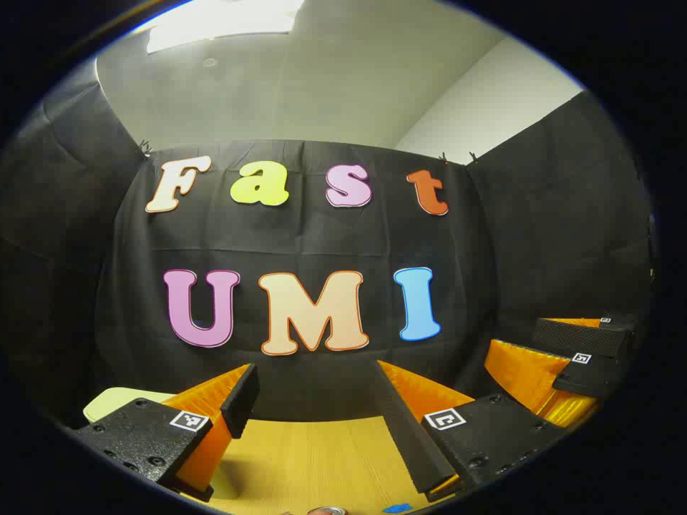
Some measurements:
Depth to the spot at (225, 232), please. [inches] Answer in JSON.
Answer:
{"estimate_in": 27.9}
Tell me the distance from the viewpoint to the spot at (214, 118). [inches] Answer in JSON.
Answer:
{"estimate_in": 61.0}
Depth of the spot at (369, 141) from the viewer (inches)? Answer in JSON.
Answer:
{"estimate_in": 84.7}
Which is nearer in depth, the spot at (467, 174) or the spot at (140, 189)? Answer in JSON.
Answer:
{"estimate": "spot at (140, 189)"}
